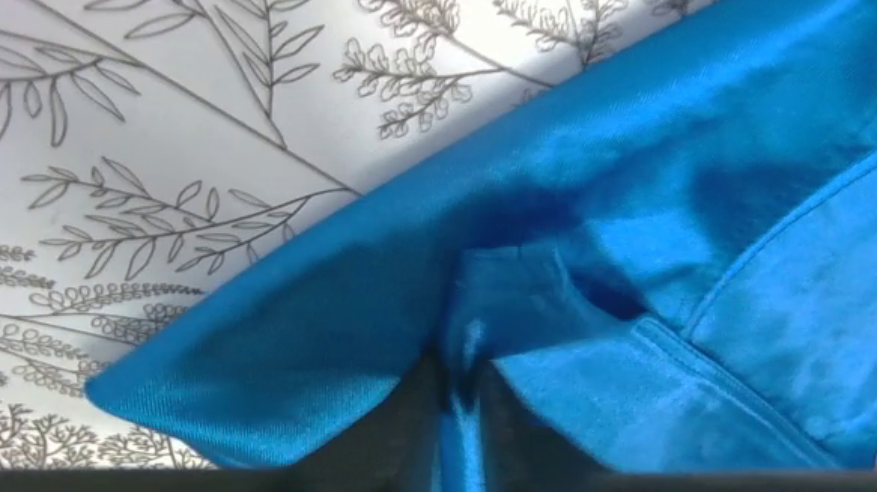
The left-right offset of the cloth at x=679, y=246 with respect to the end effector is 5.6 cm to the right.
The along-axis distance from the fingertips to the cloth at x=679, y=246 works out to 2.3 cm.
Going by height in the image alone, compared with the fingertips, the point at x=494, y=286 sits higher.
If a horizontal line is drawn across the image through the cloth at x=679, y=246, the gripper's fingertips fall below it.
